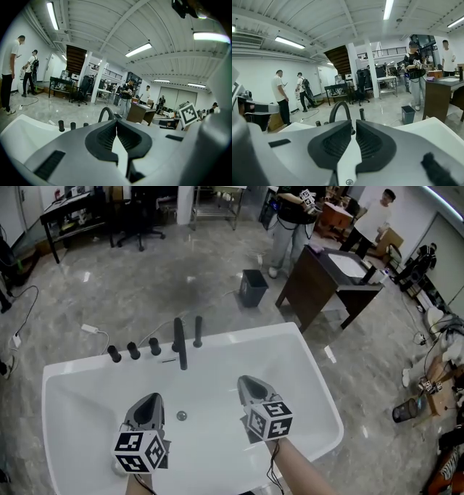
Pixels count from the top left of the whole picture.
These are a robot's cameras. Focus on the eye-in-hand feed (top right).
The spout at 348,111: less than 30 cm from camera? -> No.
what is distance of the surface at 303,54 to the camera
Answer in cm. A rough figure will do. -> 325 cm.
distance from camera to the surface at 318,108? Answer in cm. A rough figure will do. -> 306 cm.
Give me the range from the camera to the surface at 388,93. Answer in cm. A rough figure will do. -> 304 cm.
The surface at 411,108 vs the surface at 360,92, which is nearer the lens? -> The surface at 411,108.
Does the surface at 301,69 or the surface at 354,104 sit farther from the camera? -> The surface at 301,69.
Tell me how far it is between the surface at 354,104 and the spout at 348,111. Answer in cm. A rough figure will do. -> 229 cm.
